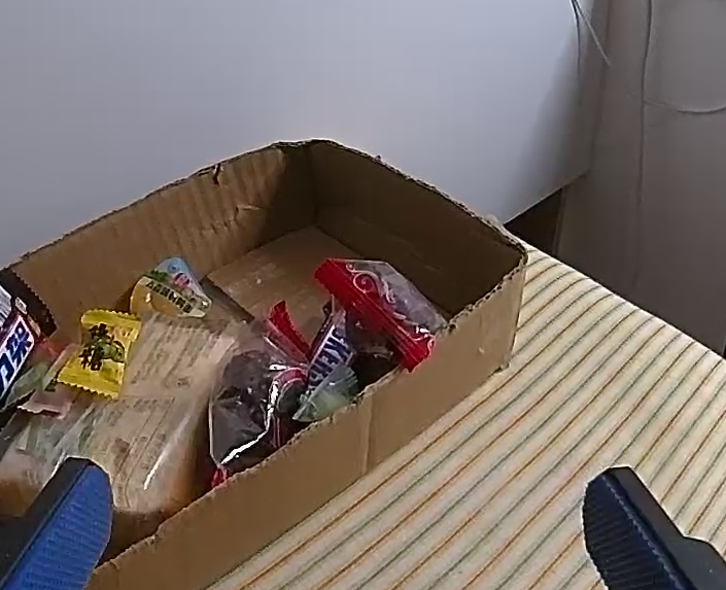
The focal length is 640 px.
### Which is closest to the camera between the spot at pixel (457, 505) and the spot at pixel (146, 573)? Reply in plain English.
That would be the spot at pixel (146, 573).

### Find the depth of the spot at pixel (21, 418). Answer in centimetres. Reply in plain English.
Maybe 23.1 cm.

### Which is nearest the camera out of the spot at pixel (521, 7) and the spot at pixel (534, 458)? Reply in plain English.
The spot at pixel (534, 458), by the look of it.

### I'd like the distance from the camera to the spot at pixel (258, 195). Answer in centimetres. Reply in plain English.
I'd estimate 35.7 cm.

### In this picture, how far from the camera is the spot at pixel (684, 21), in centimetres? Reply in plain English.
Roughly 49.8 cm from the viewpoint.

